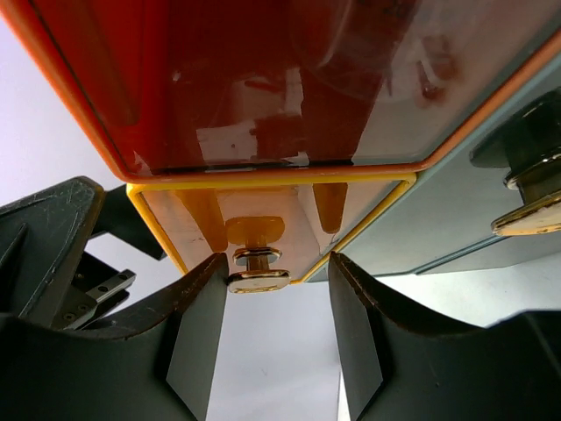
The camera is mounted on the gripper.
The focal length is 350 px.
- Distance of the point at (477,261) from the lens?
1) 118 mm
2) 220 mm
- 2)
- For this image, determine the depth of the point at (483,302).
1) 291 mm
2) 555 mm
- 1)
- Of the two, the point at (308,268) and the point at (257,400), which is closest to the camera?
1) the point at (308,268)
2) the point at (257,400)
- 1)
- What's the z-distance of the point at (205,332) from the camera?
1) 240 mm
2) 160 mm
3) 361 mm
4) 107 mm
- 4)
